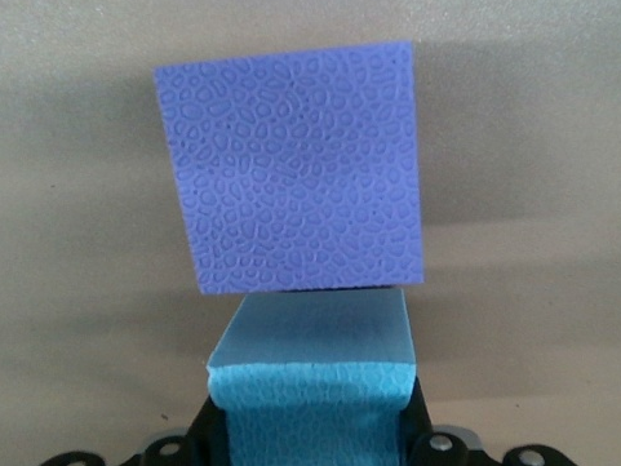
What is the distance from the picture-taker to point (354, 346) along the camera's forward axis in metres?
0.14

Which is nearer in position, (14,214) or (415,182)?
(415,182)

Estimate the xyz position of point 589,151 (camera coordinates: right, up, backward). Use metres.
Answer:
(0.097, 0.028, -0.165)

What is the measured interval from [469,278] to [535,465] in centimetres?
9.4

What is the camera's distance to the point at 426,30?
0.523 ft

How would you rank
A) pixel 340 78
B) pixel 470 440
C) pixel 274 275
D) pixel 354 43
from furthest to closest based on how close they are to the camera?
pixel 470 440 → pixel 354 43 → pixel 274 275 → pixel 340 78

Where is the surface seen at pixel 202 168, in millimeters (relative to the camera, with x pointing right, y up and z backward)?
(-27, 16, -126)

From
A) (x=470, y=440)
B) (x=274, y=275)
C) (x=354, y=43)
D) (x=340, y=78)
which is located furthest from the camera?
(x=470, y=440)

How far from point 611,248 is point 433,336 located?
7.6 cm

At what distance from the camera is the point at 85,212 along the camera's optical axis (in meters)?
0.20

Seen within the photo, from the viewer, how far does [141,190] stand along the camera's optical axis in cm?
19.6

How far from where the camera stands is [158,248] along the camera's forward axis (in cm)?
20.4

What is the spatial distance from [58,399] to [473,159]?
0.21 m

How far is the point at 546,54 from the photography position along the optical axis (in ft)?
0.51

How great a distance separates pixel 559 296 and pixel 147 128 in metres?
0.17

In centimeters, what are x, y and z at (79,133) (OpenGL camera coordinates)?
(-8.5, 3.7, -19.1)

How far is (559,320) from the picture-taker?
19.0 cm

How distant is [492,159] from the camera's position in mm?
171

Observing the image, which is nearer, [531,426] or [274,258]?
[274,258]

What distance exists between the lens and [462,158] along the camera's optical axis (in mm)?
173

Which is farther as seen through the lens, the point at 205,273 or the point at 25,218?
the point at 25,218

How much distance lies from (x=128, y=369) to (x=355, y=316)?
122 mm

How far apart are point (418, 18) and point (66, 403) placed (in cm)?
22.6
